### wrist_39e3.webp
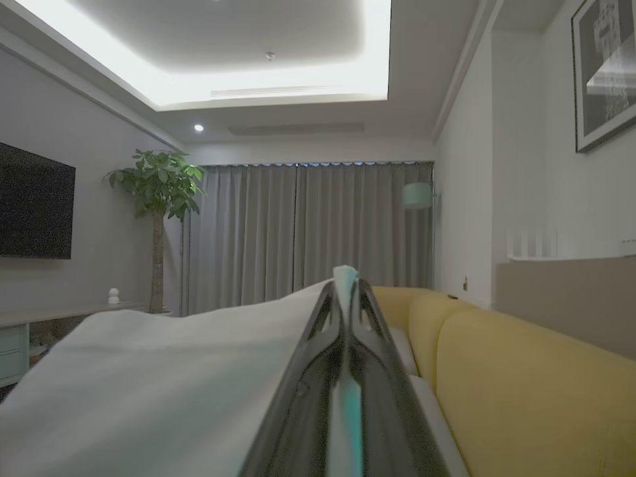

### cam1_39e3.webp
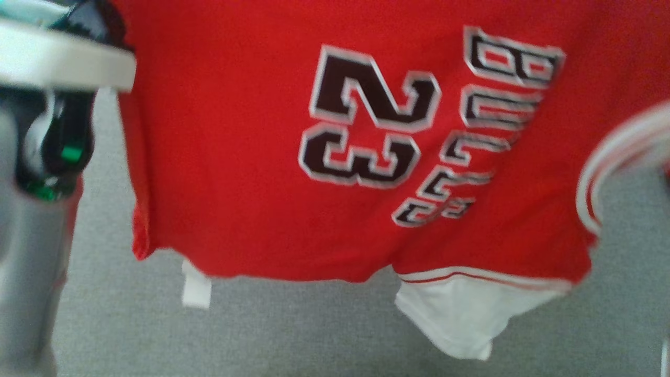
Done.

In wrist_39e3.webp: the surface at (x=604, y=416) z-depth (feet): 1.3
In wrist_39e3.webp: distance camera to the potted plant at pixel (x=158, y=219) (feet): 11.0
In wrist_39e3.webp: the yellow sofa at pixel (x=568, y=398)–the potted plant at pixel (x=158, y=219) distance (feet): 11.5
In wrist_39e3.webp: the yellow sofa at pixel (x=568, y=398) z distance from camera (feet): 1.5
